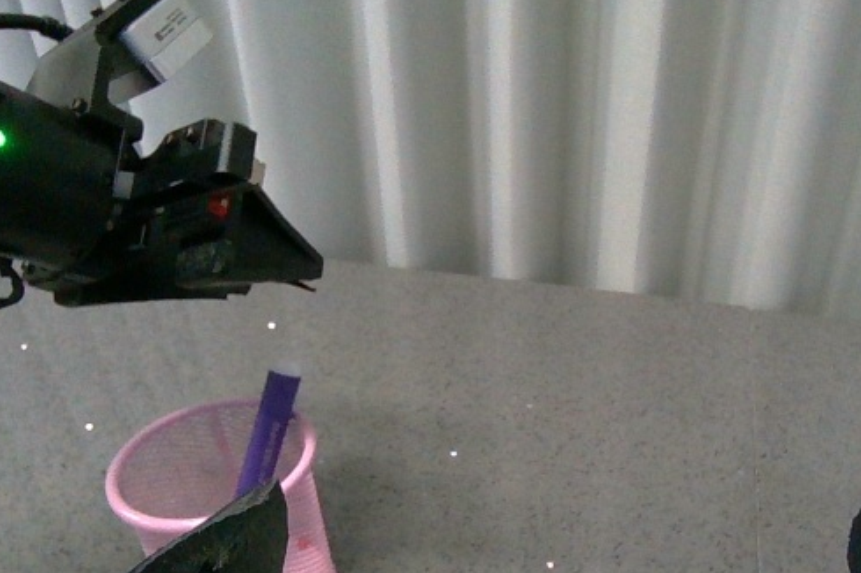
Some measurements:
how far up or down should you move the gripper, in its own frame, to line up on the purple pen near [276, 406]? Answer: 10.1 cm down
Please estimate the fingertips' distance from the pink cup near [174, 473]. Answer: 29.7 cm
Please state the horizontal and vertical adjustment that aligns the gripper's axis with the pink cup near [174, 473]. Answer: 17.3 cm left, 14.7 cm down
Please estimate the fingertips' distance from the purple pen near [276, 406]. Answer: 23.7 cm
